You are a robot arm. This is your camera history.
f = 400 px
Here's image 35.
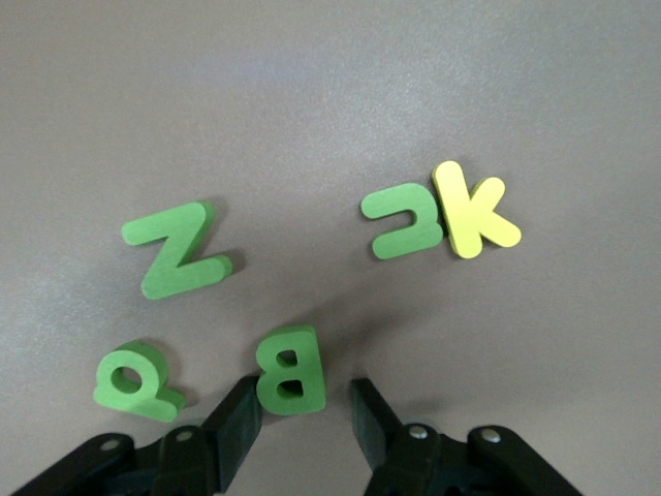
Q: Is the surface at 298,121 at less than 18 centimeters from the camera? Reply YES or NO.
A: YES.
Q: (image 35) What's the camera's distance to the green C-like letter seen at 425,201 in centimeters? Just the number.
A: 13
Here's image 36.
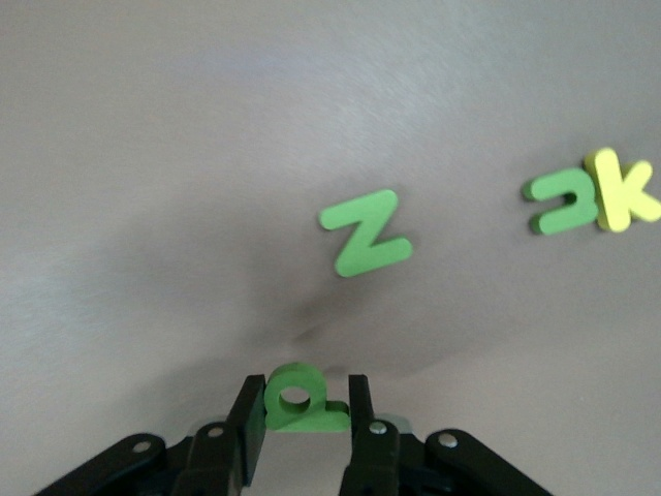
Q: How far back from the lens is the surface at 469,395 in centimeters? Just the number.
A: 18
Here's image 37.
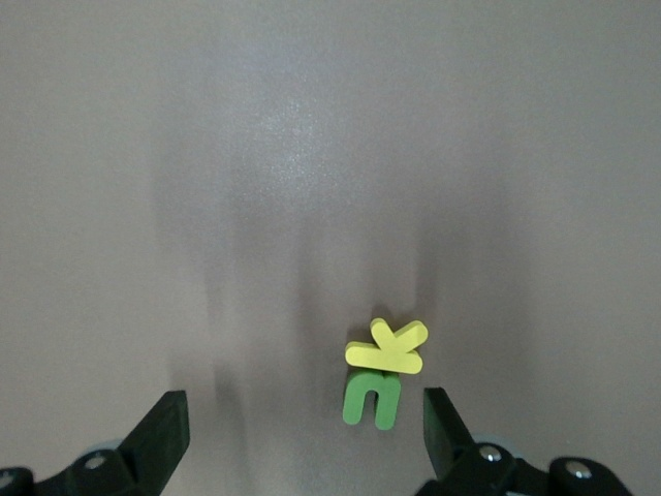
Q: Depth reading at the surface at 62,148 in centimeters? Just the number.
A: 17
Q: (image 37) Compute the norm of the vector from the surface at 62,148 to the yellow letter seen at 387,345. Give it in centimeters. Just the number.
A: 17
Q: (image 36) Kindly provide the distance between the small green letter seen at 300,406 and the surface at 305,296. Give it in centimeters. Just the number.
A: 4
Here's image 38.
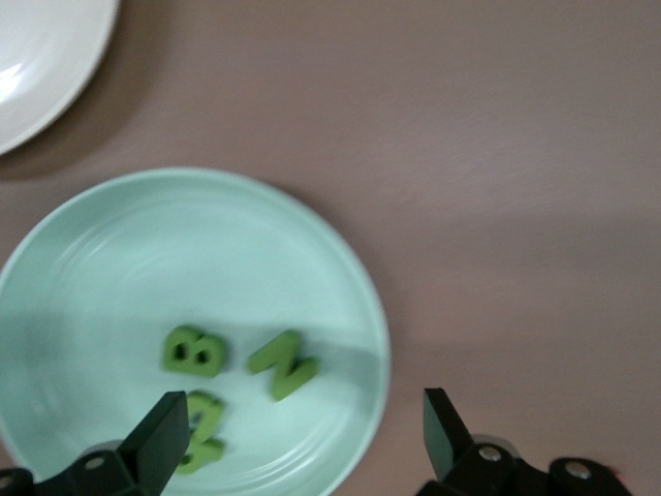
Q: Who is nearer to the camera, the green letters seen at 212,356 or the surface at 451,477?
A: surface at 451,477
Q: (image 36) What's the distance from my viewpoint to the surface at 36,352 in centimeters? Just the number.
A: 17
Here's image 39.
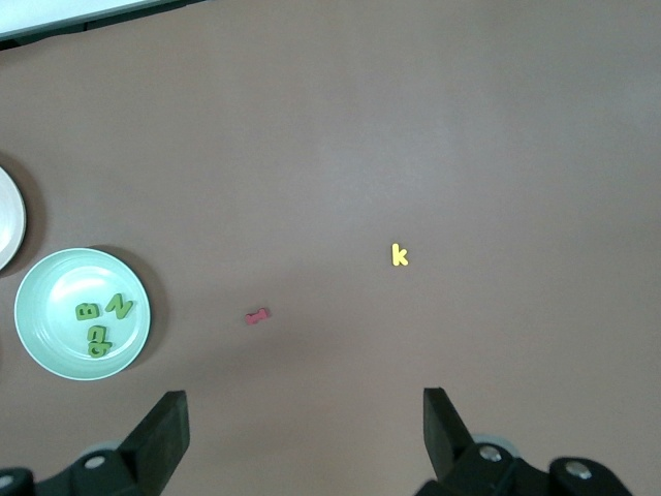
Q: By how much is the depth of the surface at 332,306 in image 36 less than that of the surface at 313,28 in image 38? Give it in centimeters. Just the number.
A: 3
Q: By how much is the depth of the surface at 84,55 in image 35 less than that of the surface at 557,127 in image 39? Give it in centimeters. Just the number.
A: 46
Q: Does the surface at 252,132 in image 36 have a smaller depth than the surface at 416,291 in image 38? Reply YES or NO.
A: YES.
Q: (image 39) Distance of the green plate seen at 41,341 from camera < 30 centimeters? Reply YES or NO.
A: NO.
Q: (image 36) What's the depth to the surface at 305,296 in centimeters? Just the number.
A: 17
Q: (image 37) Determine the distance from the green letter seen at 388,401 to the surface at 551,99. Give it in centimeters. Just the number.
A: 15
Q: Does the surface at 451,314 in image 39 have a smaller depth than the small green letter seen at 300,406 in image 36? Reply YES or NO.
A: NO.
